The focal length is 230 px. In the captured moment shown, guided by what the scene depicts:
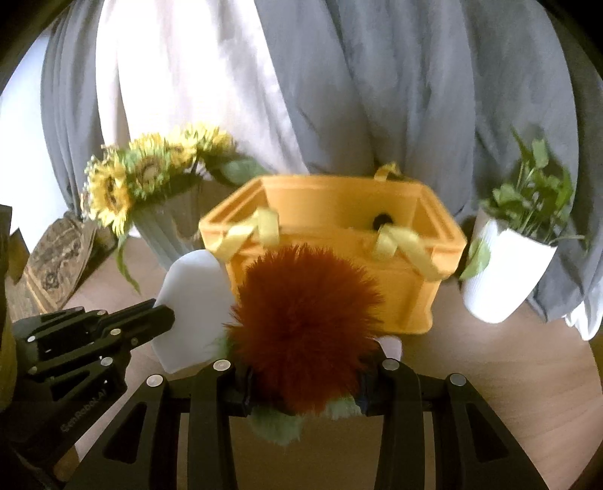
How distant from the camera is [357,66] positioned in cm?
24.8

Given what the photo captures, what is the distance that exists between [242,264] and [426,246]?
204 millimetres

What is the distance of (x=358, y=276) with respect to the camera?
84mm

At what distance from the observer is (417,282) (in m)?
0.230

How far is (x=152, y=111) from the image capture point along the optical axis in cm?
32.4

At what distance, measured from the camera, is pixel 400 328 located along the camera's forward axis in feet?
0.874

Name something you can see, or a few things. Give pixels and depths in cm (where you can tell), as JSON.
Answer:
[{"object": "open yellow crate", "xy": [407, 302], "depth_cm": 25.5}, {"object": "pale green fringe", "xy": [275, 426], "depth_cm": 7.3}, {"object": "fluffy red plush", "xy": [302, 317], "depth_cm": 7.5}, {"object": "green plant", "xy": [529, 199]}]

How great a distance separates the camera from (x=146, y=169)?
232 mm

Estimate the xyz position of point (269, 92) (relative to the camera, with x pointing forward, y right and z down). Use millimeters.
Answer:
(352, -68, -315)

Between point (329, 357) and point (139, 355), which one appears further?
point (139, 355)

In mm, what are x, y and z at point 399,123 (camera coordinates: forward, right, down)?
(301, 149, -215)

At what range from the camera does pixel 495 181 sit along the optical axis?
0.984 ft

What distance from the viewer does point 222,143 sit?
32.3 cm

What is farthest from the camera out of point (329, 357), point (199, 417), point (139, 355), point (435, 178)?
point (435, 178)

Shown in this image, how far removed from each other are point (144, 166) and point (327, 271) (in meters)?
0.288

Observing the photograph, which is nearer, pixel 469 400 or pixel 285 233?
pixel 469 400

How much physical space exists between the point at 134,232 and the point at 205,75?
48.8 centimetres

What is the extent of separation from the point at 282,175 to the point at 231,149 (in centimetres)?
11.1
